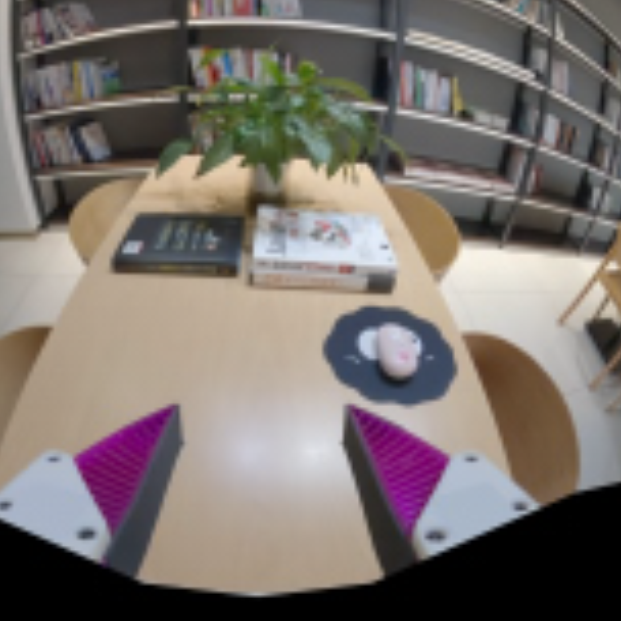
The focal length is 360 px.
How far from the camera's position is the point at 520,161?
80.64 inches

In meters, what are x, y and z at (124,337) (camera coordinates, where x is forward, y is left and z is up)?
(0.506, 0.287, -0.047)

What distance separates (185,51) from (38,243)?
1600 mm

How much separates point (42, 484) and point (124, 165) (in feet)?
7.086

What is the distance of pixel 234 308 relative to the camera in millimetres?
587

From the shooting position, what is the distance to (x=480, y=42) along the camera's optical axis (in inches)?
62.92

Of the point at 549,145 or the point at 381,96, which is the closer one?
the point at 381,96

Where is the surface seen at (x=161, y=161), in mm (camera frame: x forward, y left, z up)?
(670, 314, 317)

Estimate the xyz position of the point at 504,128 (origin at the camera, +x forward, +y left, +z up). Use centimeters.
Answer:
(186.4, -133.4, 112.4)

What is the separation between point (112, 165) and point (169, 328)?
178.8 cm

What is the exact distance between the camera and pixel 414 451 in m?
0.122

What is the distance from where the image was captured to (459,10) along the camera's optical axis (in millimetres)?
1446

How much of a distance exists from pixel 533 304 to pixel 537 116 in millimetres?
1247

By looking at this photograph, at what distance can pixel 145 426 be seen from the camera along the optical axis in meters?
0.131

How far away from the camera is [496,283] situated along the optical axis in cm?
210.5

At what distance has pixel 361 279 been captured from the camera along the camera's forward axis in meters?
0.647

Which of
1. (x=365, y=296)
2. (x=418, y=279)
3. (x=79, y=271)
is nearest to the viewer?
(x=365, y=296)

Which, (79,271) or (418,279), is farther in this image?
(79,271)

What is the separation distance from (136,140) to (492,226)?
272.7 centimetres

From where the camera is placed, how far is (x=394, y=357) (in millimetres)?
508

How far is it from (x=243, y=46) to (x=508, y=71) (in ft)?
5.322

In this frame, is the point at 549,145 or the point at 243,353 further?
the point at 549,145

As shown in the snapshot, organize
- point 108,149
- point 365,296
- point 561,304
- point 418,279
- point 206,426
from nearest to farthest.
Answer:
point 206,426
point 365,296
point 418,279
point 108,149
point 561,304
